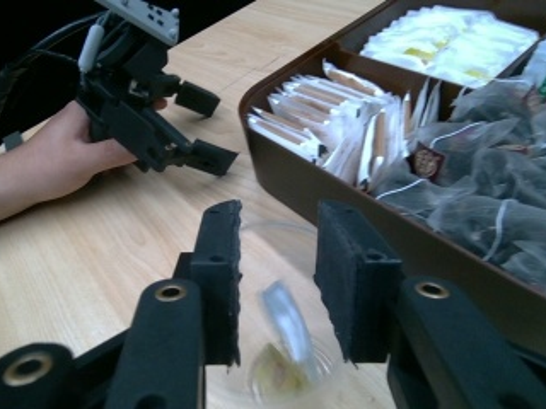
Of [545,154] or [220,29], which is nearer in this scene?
[545,154]

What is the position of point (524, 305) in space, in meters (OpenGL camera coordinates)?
(0.103, -0.042, -0.159)

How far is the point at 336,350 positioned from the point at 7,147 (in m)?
0.419

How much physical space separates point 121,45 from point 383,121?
184 millimetres

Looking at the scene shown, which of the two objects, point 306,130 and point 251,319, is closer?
point 251,319

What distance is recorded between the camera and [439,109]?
0.896 feet

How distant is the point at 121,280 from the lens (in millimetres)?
262

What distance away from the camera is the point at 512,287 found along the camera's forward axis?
0.514 ft

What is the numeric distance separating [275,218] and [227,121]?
0.461ft

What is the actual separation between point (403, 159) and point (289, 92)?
0.370ft

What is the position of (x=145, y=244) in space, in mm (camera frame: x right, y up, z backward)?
(-98, -31, -280)

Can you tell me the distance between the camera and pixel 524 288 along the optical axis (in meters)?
0.152

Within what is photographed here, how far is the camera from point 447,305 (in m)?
0.067

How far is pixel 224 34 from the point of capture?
1.653 ft

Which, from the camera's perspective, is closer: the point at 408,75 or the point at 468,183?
the point at 468,183

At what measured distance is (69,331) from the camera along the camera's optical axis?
0.241 m

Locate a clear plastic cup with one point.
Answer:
(287, 339)

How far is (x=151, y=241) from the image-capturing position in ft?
0.925
